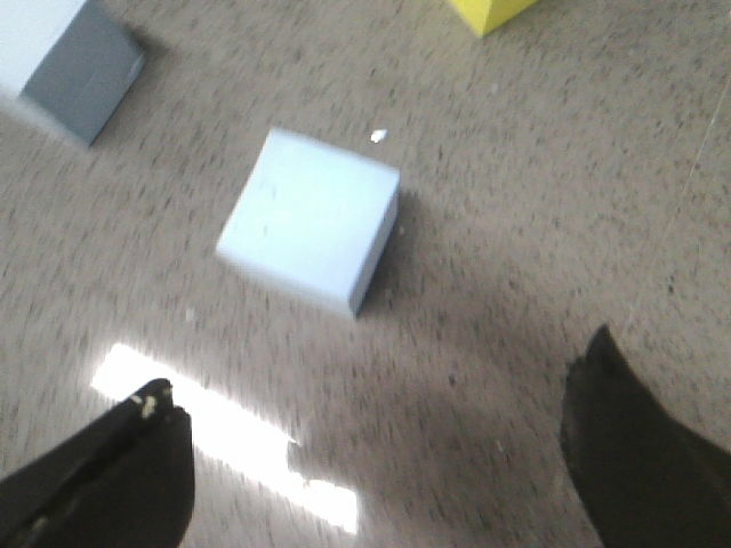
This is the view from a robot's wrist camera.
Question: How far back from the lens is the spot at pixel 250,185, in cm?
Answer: about 23.1 centimeters

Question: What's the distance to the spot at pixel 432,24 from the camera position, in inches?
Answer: about 12.4 inches

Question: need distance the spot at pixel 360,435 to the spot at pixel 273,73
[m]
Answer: about 0.196 meters

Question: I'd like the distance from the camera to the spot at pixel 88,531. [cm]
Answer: about 7.9 centimeters

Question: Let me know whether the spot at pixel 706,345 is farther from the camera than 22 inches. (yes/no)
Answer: no

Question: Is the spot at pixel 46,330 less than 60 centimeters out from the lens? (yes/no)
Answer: yes

